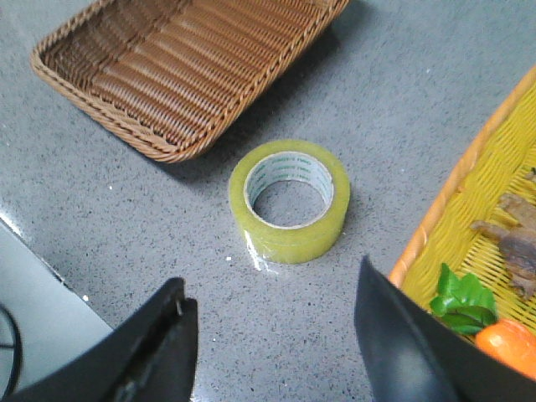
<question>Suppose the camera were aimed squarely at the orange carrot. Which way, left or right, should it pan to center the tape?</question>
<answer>left</answer>
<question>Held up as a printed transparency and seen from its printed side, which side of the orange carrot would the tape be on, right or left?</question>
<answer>left</answer>
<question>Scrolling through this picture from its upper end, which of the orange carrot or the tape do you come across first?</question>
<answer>the tape</answer>
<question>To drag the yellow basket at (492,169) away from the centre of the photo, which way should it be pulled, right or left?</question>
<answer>right</answer>
